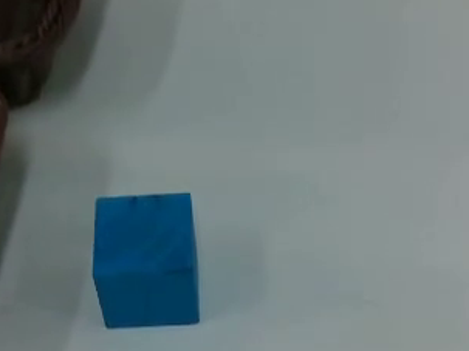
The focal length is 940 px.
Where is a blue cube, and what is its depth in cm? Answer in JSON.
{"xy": [144, 232], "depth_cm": 46.2}
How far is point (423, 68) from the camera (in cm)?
59.3
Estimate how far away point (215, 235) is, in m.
0.52
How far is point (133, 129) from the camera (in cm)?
57.7
